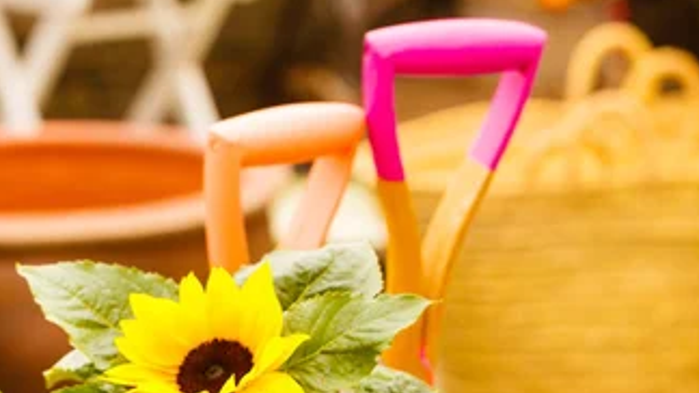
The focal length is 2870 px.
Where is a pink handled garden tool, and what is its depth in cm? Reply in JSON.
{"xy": [467, 180], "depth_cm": 193.7}
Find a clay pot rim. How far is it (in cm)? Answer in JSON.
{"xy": [26, 221], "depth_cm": 248.8}
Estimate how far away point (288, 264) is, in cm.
178.6
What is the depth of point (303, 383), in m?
1.718
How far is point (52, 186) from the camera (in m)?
2.832
